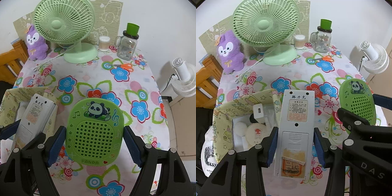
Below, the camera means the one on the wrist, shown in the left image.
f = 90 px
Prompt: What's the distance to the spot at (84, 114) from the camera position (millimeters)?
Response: 114mm

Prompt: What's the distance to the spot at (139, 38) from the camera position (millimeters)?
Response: 439mm

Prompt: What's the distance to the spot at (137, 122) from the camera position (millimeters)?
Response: 285mm

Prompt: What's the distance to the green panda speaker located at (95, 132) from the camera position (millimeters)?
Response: 110mm

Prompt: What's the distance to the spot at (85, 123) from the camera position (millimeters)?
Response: 112mm

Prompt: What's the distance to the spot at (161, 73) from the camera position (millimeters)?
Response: 698mm

